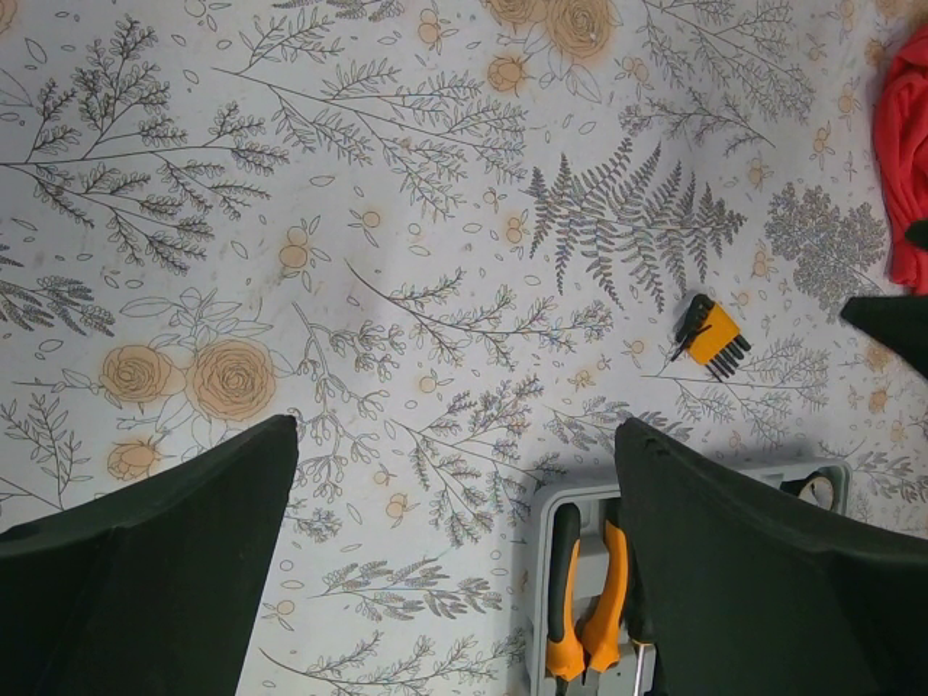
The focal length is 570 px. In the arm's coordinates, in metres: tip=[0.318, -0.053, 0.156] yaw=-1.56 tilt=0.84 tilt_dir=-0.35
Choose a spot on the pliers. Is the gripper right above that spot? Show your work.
Pliers: pixel (574, 660)
Going straight down, the gripper lands at: (351, 363)
Gap right in the picture ~ 0.121 m
Gap up in the picture ~ -0.175 m
Picture right, in the arm's axes = (cos(yaw), sin(yaw)) = (cos(-1.56), sin(-1.56)) = (0.011, -1.000)
Picture up, in the arm's axes = (-sin(yaw), cos(yaw)) = (1.000, 0.011)
Move = gap right * picture right + gap up * picture up = 0.121 * (0.011, -1.000) + (-0.175) * (1.000, 0.011) = (-0.174, -0.123) m
New position = tip + move = (0.318, -0.053) + (-0.174, -0.123) = (0.144, -0.176) m
Distance to move = sqrt((-0.174)**2 + (-0.123)**2) = 0.213 m
Lined up (within 0.02 m)? 0.213 >= 0.02, so no
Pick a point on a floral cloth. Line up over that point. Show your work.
Floral cloth: pixel (421, 228)
Going straight down, the gripper lands at: (351, 363)
Gap right in the picture ~ 0.036 m
Gap up in the picture ~ 0.069 m
Picture right, in the arm's axes = (cos(yaw), sin(yaw)) = (cos(-1.56), sin(-1.56)) = (0.011, -1.000)
Picture up, in the arm's axes = (-sin(yaw), cos(yaw)) = (1.000, 0.011)
Move = gap right * picture right + gap up * picture up = 0.036 * (0.011, -1.000) + 0.069 * (1.000, 0.011) = (0.069, -0.035) m
New position = tip + move = (0.318, -0.053) + (0.069, -0.035) = (0.387, -0.088) m
Distance to move = sqrt(0.069**2 + (-0.035)**2) = 0.077 m
Lined up before moving (within 0.02 m)? 0.077 >= 0.02, so no
